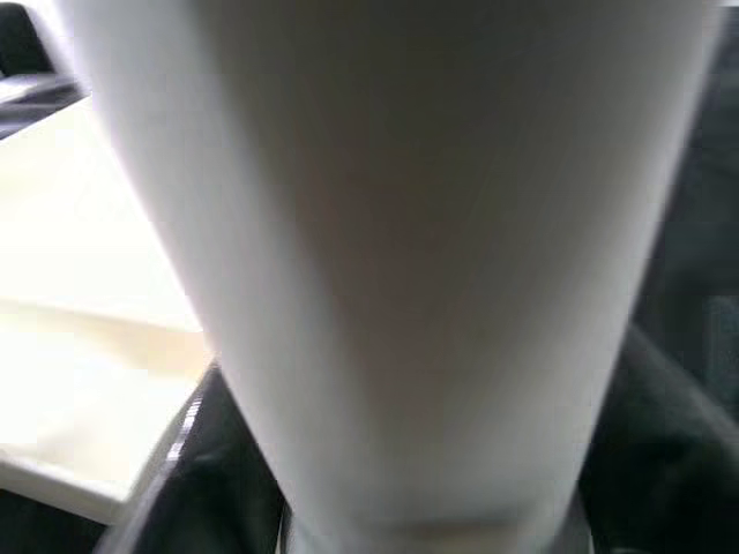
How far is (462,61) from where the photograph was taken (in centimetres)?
3.9

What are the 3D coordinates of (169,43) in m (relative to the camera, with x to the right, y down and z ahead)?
(-0.018, -0.020, 0.041)

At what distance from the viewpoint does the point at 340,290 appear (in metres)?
0.05

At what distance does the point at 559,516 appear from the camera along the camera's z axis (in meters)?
0.06

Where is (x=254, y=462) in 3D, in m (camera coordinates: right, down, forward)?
(-0.015, 0.026, 0.062)

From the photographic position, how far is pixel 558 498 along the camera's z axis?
62mm

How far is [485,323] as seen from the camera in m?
0.05

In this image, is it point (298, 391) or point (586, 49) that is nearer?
point (586, 49)

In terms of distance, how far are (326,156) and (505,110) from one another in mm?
17

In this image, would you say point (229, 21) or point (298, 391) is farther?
point (298, 391)

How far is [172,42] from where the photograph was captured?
4.1cm

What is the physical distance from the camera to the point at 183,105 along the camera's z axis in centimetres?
4.6

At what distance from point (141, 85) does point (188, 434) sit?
43 millimetres

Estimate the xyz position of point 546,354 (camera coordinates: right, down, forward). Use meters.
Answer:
(0.022, 0.010, 0.058)

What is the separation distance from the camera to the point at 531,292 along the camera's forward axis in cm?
5.2

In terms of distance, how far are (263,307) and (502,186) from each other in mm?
30

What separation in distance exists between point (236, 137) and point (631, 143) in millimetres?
40

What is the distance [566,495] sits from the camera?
0.206 ft
